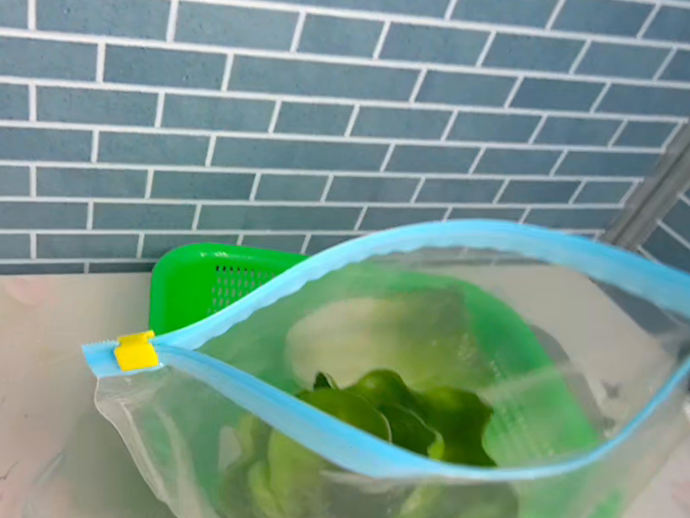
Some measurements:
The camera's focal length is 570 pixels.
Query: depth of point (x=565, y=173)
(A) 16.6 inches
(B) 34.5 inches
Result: B
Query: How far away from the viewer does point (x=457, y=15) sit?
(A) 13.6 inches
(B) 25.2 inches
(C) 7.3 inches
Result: B
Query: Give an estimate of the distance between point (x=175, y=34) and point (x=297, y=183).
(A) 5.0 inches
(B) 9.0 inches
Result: B
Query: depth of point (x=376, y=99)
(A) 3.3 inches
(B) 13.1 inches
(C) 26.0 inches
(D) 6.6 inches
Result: C
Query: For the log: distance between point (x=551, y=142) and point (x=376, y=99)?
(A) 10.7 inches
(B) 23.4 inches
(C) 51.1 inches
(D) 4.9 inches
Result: A
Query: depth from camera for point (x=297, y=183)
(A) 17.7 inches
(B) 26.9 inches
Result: B
